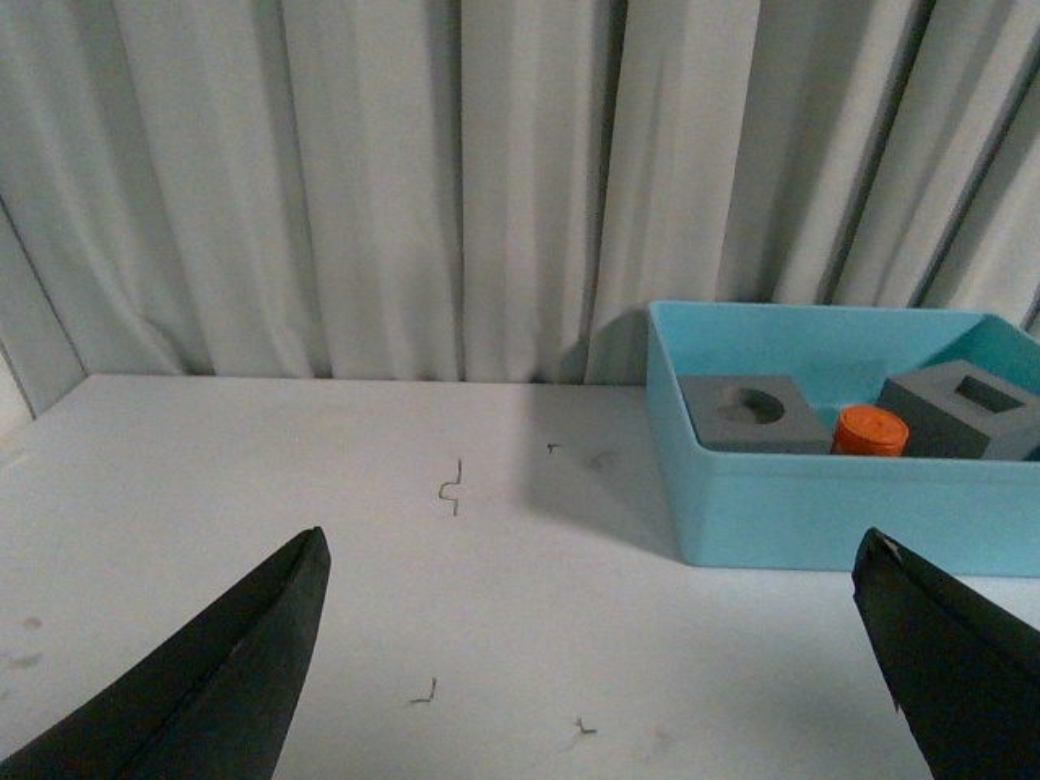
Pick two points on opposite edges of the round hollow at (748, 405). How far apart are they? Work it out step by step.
Real size ≈ 4.5 cm
Edge pixels: (721, 403), (784, 408)
Size in pixels = √((784 − 721)² + (408 − 403)²) = 63 px
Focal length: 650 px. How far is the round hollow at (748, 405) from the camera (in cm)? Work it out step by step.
Distance from the camera = focal length × real size ÷ size in pixels = 650 × 4.5 ÷ 63 = 46.4 cm
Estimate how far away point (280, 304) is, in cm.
60.7
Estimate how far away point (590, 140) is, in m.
0.518
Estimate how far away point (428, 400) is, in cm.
62.6
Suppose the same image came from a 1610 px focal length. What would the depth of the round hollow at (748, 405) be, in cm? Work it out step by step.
Distance from the camera = focal length × real size ÷ size in pixels = 1610 × 4.5 ÷ 63 = 115.0 cm
